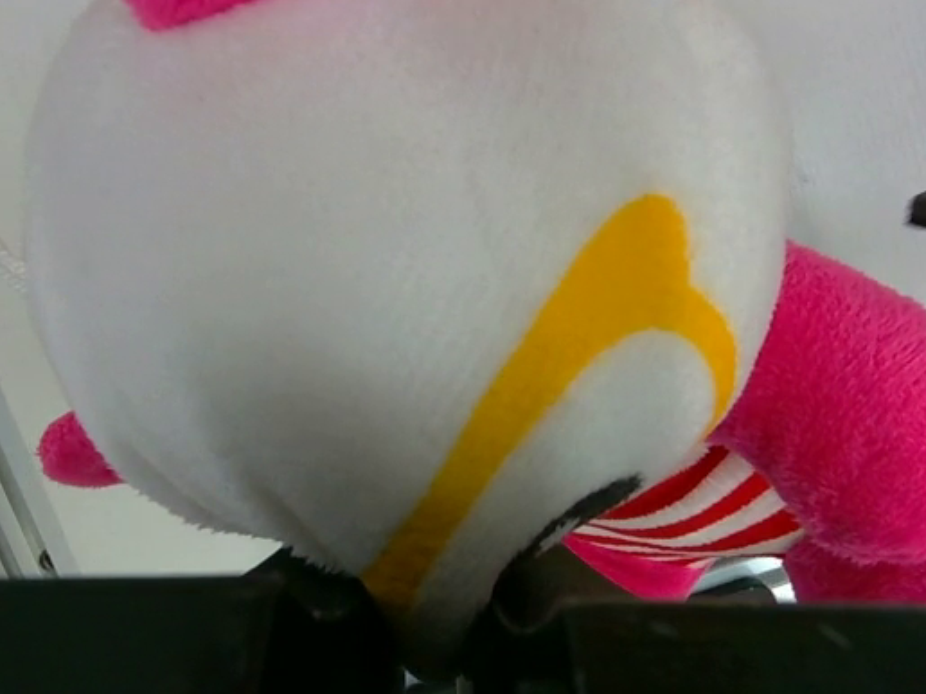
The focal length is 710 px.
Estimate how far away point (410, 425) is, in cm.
6.3
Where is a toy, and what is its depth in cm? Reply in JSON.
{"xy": [407, 245], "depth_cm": 5.9}
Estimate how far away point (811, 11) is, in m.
0.317
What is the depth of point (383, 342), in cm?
6.1
